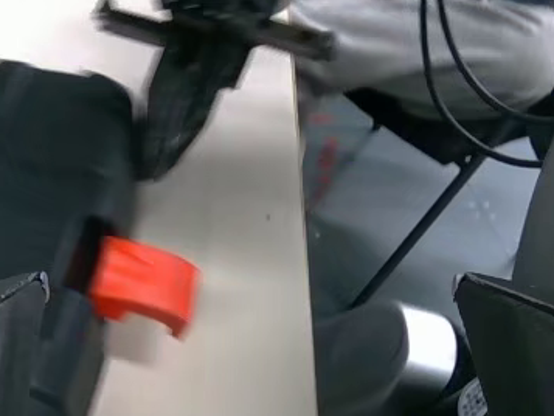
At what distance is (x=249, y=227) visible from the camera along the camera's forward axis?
12.47 inches

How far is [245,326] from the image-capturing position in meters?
0.269

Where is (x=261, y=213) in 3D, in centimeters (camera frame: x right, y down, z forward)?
(-0.9, 0.3, 32.6)

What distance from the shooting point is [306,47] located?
28.4cm

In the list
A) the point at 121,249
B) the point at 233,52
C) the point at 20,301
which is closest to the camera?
the point at 20,301

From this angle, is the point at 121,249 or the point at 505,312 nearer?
the point at 505,312

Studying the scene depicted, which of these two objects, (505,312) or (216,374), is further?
(216,374)

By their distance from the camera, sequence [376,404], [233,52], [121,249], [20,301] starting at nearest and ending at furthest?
[20,301]
[121,249]
[233,52]
[376,404]

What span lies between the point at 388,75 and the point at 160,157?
714 millimetres

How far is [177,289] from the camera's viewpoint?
0.215 meters

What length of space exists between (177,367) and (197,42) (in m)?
0.143

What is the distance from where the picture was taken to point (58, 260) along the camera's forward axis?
0.212 m

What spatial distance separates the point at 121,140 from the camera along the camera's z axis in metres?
0.272

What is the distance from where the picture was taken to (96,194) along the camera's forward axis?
0.782 ft

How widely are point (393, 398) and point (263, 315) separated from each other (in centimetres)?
16.5

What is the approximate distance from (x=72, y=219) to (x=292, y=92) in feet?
0.754

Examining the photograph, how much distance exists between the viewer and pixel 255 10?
27.7 centimetres

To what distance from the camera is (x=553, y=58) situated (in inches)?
38.04

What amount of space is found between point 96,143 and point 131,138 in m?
0.021

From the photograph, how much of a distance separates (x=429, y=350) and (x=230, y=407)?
0.198 m

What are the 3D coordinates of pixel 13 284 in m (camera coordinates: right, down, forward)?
(-0.039, 0.011, 0.086)

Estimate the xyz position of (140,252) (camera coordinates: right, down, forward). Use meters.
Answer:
(-0.049, 0.016, 0.219)

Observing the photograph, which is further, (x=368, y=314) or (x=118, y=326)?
(x=368, y=314)
